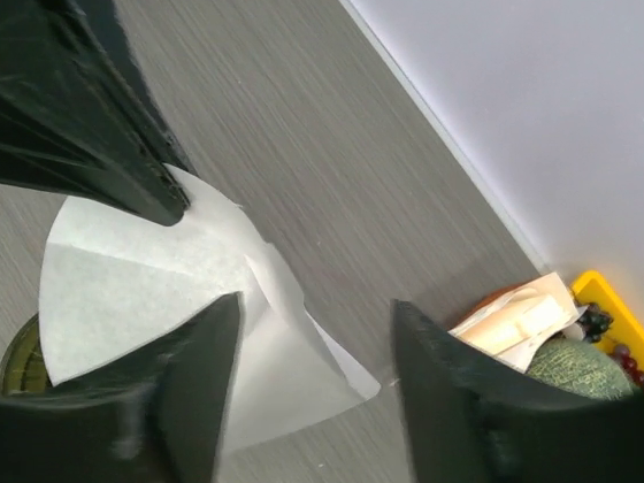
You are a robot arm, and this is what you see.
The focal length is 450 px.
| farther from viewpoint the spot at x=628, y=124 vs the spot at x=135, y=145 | The spot at x=628, y=124 |
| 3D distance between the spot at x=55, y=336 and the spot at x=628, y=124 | 22.7 inches |
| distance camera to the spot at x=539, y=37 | 20.8 inches |
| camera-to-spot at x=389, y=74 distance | 27.1 inches |
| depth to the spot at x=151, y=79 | 22.1 inches |
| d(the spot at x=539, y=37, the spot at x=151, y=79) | 18.5 inches |
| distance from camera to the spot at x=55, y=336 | 6.5 inches |
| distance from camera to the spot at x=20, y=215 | 18.2 inches |
